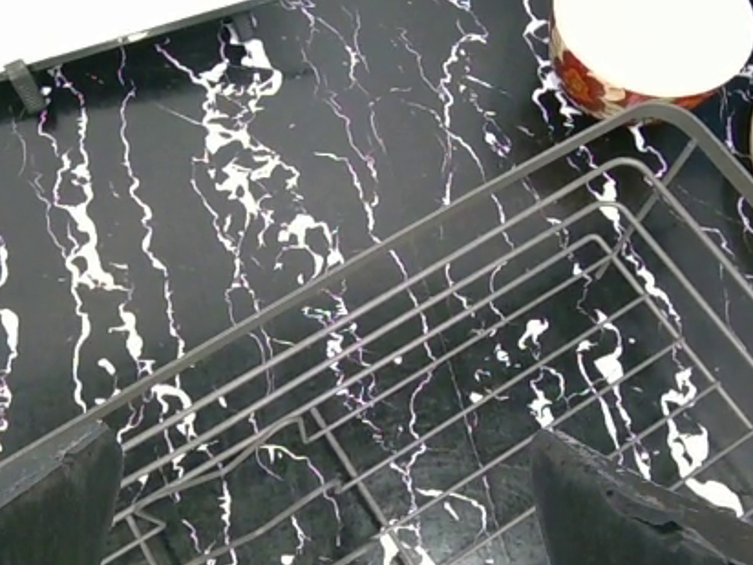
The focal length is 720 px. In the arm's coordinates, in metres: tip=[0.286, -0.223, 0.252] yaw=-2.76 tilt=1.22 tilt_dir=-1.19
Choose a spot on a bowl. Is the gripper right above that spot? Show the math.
Bowl: at (651, 17)
Where the gripper would land: (323, 551)
Gap right in the image ~ 0.184 m
Gap up in the image ~ 0.295 m
Image right, in the arm's axes = (cos(yaw), sin(yaw)) = (cos(-2.76), sin(-2.76)) = (-0.928, -0.372)
Image up, in the arm's axes = (-sin(yaw), cos(yaw)) = (0.372, -0.928)
Move = gap right * image right + gap up * image up = 0.184 * (-0.928, -0.372) + 0.295 * (0.372, -0.928) = (-0.061, -0.342) m
Target = tip + move = (0.286, -0.223) + (-0.061, -0.342) = (0.225, -0.565) m
Distance to move = sqrt((-0.061)**2 + (-0.342)**2) = 0.347 m
Lined up (within 0.02 m)? 0.347 >= 0.02, so no
